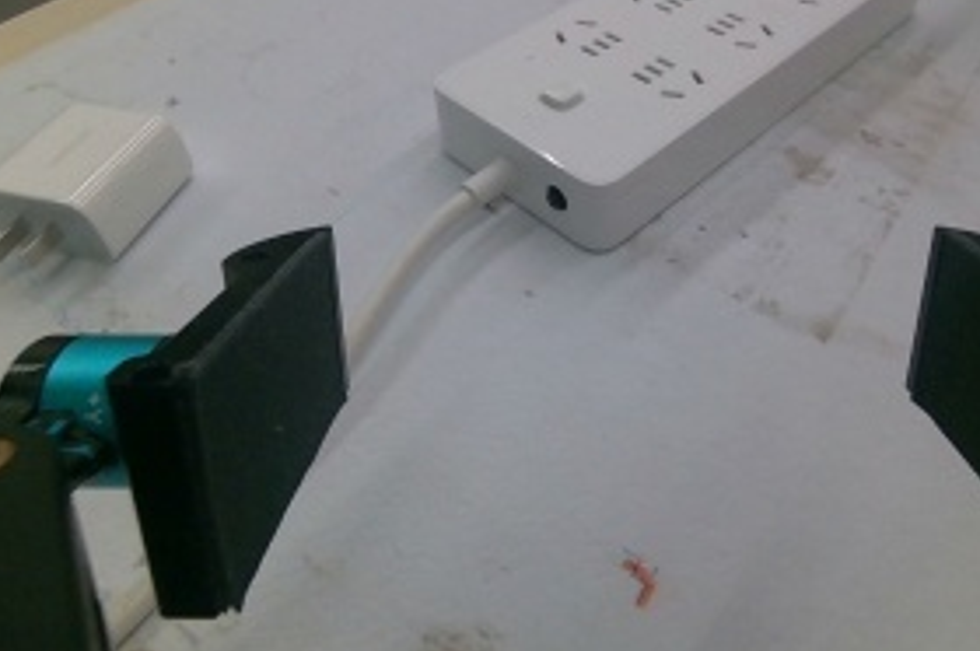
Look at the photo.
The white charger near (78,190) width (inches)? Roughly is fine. Width-wise, the white charger near (78,190) comes in at 3 in.
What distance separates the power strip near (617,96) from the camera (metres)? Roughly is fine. Relative to the camera, the power strip near (617,96) sits at a depth of 0.26 m.
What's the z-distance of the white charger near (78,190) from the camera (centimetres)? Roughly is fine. Measured from the camera, the white charger near (78,190) is 24 cm away.
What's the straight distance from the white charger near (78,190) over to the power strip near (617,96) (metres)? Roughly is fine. The actual distance between the white charger near (78,190) and the power strip near (617,96) is close to 0.18 m.
